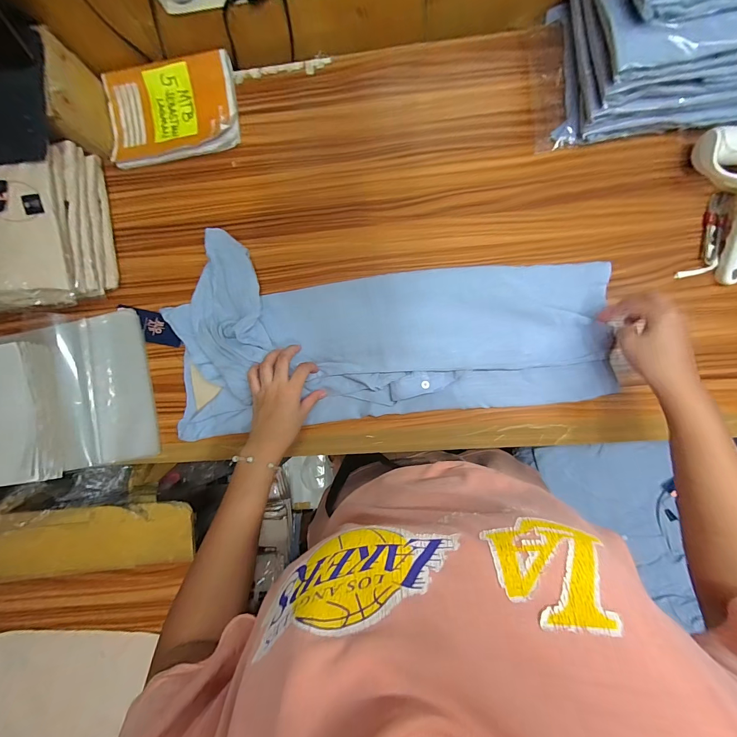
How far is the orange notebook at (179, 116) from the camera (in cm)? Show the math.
Edges: (111, 122), (236, 97)
Physical size ≈ 20.0 cm
Size in pixels = √((236 - 111)² + (122 - 97)²) = 127 px
Focal length ≈ 330 px
Distance = focal length · physical size / size in pixels = 330 · 20.0 / 127 = 52.0 cm
